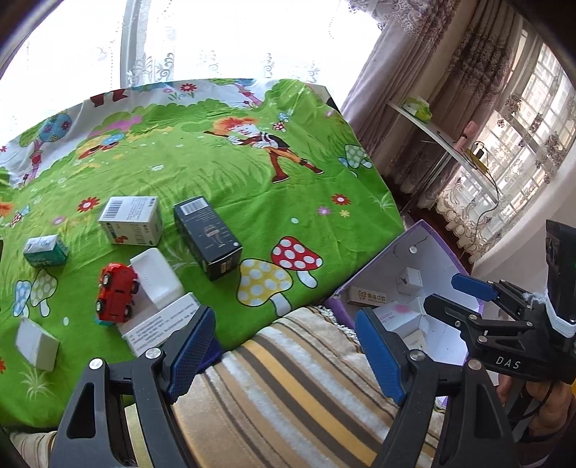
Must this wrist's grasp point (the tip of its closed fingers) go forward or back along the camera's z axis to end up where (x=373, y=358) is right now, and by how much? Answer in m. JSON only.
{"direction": "back", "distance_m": 0.051}

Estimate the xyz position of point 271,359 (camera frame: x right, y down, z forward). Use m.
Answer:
(-0.010, 0.082, 0.151)

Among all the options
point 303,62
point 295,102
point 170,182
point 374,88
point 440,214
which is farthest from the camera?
point 440,214

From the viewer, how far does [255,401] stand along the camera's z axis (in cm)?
11.8

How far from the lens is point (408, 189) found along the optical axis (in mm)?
1466

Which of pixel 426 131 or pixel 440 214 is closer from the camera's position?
pixel 426 131

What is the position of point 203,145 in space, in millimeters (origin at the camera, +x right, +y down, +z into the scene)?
(-146, -186, 352)

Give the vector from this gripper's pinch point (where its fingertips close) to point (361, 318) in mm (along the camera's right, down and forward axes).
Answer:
(38, -1, -31)

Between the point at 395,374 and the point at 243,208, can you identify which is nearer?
the point at 395,374

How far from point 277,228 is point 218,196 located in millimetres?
93

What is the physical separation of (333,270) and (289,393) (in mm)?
170

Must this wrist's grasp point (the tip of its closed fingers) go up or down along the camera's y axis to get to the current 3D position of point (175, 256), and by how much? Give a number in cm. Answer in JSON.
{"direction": "up", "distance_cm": 2.7}

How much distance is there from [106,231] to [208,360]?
17.8cm

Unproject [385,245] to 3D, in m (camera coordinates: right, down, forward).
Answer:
(0.158, -0.006, 0.321)

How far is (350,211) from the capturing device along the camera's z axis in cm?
34.0

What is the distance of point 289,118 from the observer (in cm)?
44.6

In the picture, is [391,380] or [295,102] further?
[295,102]

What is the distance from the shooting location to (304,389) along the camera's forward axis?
127 mm

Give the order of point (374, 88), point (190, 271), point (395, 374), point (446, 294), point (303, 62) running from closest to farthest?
point (395, 374) < point (190, 271) < point (446, 294) < point (303, 62) < point (374, 88)

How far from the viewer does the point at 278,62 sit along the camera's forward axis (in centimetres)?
56.8

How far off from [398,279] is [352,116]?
2.587 ft

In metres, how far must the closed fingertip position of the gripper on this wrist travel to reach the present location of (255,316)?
0.093

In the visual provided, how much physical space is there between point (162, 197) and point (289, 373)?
261 millimetres

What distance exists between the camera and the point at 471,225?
120.3cm

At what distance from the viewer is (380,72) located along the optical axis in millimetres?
633

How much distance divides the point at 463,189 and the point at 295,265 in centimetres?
166.7

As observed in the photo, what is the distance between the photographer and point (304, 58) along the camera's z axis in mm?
606
